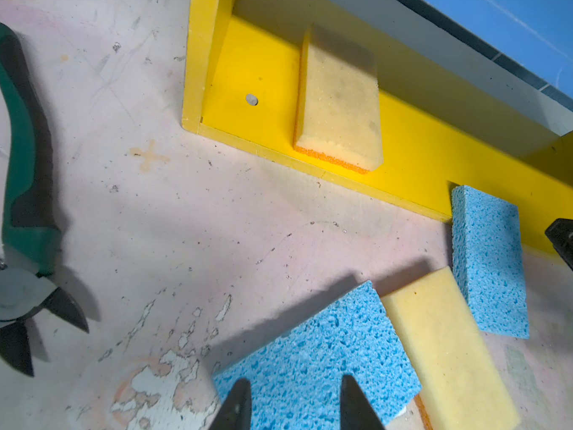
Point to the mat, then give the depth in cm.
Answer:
[161,232], 17.8 cm

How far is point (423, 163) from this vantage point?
0.897 ft

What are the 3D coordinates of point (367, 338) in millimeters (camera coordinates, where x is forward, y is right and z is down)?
(190, 55, 79)

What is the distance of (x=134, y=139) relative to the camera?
0.192 m

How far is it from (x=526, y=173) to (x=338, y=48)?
275mm

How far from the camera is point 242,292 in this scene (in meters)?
0.184

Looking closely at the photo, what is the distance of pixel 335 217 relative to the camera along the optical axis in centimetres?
23.0

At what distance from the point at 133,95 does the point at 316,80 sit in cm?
13.3

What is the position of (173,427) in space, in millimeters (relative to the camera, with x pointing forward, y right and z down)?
(147, -59, 103)

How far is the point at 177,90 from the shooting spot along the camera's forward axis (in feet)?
0.711

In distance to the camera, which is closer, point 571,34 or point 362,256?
point 571,34

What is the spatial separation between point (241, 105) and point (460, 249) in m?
0.218

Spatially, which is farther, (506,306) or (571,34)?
(506,306)

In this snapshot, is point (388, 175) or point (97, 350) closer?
point (97, 350)

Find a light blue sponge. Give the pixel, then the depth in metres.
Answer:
(315, 333), 0.177 metres

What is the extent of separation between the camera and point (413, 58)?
32.4cm

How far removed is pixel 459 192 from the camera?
26.3 cm

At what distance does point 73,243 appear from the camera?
0.160 metres

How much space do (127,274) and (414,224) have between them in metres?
0.230
